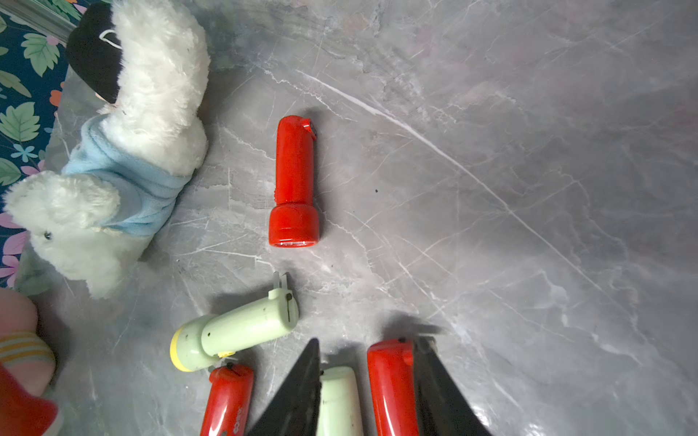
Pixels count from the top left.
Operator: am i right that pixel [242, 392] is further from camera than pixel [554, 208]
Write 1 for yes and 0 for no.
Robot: 1
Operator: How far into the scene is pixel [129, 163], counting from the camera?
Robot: I'd estimate 0.240 m.
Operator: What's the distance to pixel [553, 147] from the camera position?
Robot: Maybe 0.191 m.
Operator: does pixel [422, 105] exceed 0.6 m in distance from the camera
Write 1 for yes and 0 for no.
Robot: 0
